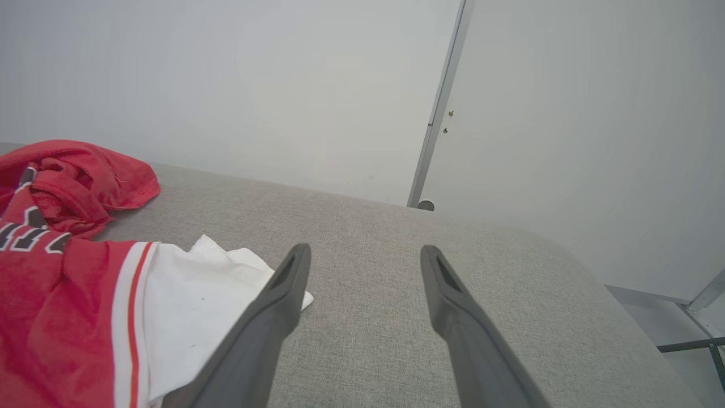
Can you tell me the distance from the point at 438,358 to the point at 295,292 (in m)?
0.178

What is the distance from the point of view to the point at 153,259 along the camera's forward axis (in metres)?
0.223

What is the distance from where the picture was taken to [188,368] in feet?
0.539

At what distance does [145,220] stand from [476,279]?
360 millimetres

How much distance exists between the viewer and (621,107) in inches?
22.57

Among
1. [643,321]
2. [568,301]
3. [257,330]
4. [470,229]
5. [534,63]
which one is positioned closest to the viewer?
[257,330]

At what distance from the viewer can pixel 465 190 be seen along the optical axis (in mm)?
698

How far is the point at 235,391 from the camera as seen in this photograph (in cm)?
5.7

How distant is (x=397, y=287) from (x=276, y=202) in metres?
0.197

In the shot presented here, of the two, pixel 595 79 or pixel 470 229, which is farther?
pixel 595 79

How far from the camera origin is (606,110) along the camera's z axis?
0.579 metres

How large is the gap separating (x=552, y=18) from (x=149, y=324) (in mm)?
744

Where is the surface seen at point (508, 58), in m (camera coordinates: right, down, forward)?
(0.295, -0.290, 0.549)

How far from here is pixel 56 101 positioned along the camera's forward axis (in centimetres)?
61.2

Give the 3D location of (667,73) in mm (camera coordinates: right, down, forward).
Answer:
(629, -266, 532)

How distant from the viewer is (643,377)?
9.32 inches

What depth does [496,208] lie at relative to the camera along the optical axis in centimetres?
71.3

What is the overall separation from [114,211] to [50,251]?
130 mm

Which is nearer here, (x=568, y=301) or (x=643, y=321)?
(x=568, y=301)

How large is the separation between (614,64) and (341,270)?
68.7cm

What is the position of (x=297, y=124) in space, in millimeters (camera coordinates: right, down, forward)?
(-140, -172, 609)

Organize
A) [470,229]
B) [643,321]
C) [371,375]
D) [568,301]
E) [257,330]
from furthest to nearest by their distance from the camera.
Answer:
[643,321], [470,229], [568,301], [371,375], [257,330]

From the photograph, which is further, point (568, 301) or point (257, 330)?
point (568, 301)
